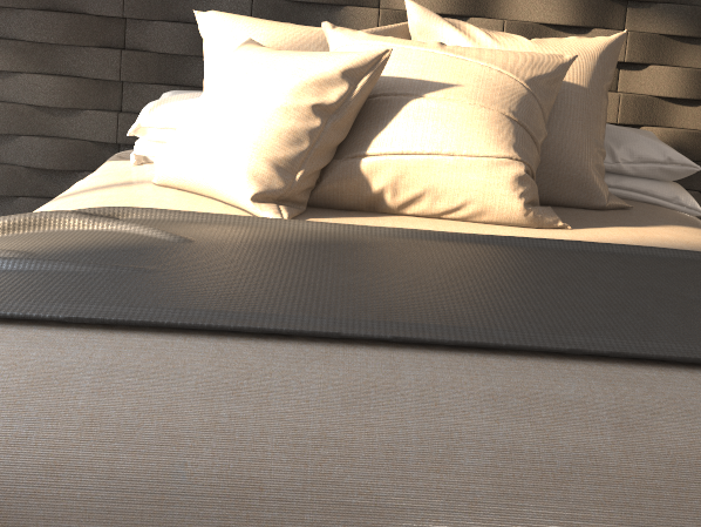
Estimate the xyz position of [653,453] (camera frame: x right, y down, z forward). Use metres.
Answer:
(0.38, 0.24, 1.30)

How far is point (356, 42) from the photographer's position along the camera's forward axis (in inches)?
97.9

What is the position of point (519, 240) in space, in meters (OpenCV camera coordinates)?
(0.33, -0.05, 2.01)

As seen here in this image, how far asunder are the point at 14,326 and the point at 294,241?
1.91 ft

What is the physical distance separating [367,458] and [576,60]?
1.70m

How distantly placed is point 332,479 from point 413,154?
114 cm

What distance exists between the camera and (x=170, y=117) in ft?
9.32

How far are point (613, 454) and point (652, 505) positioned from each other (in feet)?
0.24

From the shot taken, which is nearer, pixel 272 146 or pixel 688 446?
pixel 688 446

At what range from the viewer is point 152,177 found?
2628 millimetres

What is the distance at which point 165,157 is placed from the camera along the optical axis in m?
2.38

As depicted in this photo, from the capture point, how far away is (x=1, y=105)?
10.7 ft

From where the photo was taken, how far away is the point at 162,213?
199 centimetres

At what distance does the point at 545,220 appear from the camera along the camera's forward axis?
7.53ft

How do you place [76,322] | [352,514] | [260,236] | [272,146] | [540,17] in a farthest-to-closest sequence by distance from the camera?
[540,17] → [272,146] → [260,236] → [76,322] → [352,514]

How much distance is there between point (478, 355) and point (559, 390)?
0.13m

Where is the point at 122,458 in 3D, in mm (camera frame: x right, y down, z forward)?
(-270, 229, 1254)

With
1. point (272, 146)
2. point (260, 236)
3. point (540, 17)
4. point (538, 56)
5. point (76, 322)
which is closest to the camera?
point (76, 322)

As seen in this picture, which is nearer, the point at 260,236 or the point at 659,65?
the point at 260,236

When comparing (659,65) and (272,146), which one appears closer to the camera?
(272,146)

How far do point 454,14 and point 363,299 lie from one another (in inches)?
73.9

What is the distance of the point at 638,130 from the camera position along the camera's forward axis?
9.86 feet

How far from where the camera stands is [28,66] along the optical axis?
3264mm
